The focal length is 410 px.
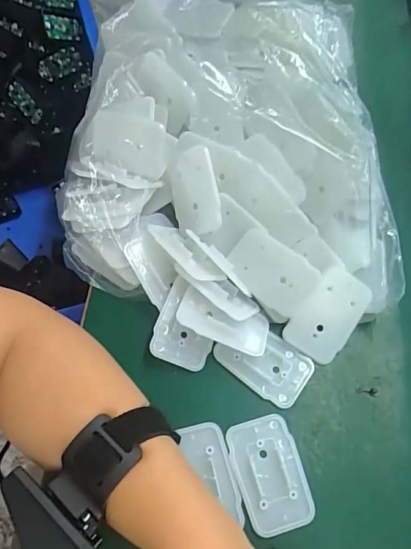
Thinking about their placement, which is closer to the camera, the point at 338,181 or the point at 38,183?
the point at 338,181

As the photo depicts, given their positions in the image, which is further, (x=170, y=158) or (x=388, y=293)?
(x=170, y=158)

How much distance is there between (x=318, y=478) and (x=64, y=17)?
2.206 feet

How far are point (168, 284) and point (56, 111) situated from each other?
0.429 m

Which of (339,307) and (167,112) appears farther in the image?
(167,112)

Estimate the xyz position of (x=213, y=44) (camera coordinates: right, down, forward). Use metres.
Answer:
(0.007, -0.197, 0.357)

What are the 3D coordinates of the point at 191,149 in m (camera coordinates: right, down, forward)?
(-0.011, -0.100, 0.331)

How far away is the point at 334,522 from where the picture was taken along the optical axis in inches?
10.38

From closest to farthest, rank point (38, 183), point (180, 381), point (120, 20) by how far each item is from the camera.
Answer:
point (180, 381)
point (120, 20)
point (38, 183)

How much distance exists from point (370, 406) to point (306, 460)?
6.1 centimetres

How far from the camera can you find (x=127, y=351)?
1.053 feet

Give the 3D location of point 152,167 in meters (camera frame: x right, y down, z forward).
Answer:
(-0.044, -0.088, 0.342)

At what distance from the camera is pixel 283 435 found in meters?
0.283

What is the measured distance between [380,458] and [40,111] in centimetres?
59.5

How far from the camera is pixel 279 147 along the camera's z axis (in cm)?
33.0

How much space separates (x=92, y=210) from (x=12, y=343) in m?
0.126

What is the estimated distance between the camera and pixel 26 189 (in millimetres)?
627

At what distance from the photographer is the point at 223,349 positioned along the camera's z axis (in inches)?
12.11

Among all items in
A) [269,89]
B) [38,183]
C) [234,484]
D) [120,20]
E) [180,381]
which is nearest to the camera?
[234,484]

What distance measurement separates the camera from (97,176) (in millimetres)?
336

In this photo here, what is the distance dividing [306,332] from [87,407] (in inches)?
6.54

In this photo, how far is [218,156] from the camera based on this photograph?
325 millimetres

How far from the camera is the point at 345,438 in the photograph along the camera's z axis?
285mm
